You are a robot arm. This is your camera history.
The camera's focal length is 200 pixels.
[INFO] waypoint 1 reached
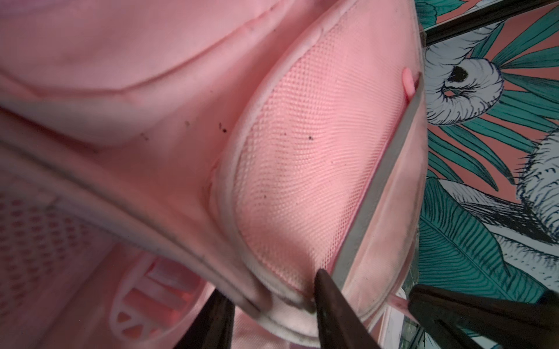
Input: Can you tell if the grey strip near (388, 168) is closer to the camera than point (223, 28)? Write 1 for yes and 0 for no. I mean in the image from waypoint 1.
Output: 0
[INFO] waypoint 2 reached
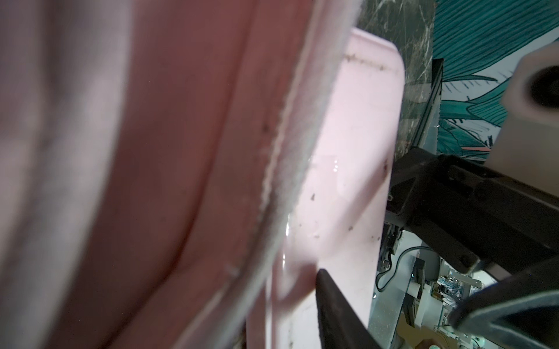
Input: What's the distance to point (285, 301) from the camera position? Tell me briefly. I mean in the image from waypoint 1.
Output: It's 8.1 cm away.
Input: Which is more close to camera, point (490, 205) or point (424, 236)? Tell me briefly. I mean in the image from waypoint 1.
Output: Going with point (490, 205).
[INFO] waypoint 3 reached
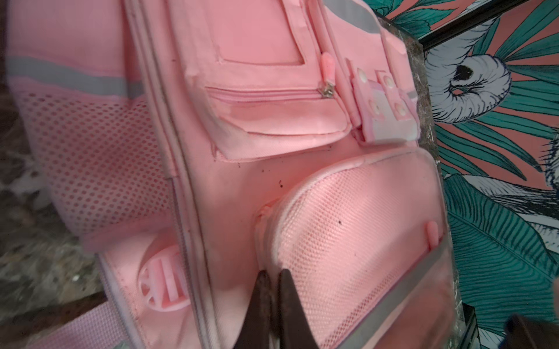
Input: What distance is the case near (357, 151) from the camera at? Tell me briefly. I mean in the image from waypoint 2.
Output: Estimated at 9.3 cm.
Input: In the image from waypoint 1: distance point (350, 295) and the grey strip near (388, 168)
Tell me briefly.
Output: Straight line: 7.9 cm.
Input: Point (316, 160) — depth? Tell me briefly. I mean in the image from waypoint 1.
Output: Approximately 9.1 cm.
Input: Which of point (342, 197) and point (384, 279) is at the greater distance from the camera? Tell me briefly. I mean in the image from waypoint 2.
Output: My answer is point (384, 279).
